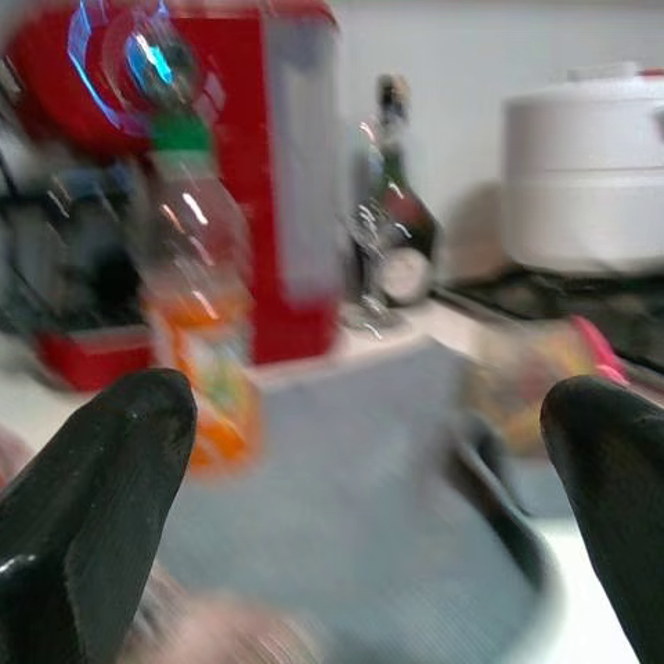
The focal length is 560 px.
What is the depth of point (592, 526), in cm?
8.4
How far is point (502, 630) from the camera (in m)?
0.199
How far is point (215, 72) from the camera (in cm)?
38.5
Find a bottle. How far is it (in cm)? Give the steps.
Position in the image: (192, 228)
Edges: (181, 117), (208, 474)
Span in pixels = √((208 - 181)² + (474 - 117)²) = 358 px
Actual span ≈ 18.6 cm
Distance = focal length × actual span / span in pixels = 560 × 18.6 / 358 = 29.1 cm
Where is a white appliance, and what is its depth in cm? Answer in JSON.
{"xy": [607, 176], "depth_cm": 49.9}
